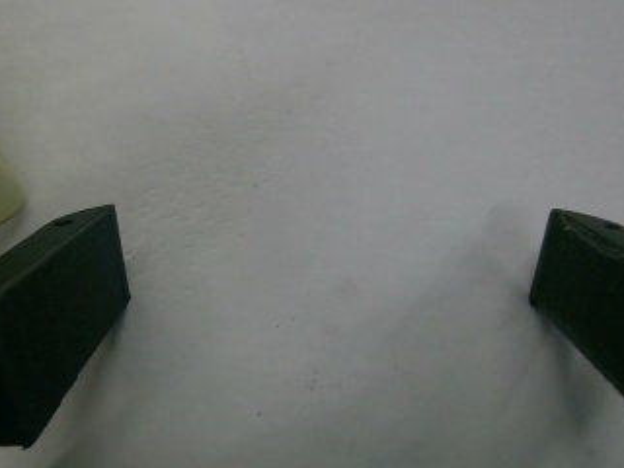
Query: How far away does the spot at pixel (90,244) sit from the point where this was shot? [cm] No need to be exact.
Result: 7 centimetres
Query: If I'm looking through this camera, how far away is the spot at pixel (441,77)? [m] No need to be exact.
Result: 0.13 metres
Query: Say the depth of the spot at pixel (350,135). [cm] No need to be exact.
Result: 12 centimetres
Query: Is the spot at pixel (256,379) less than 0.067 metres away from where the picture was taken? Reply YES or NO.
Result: NO
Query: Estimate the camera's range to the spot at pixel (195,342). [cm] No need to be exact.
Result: 9 centimetres
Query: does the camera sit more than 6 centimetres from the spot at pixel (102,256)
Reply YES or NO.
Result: YES
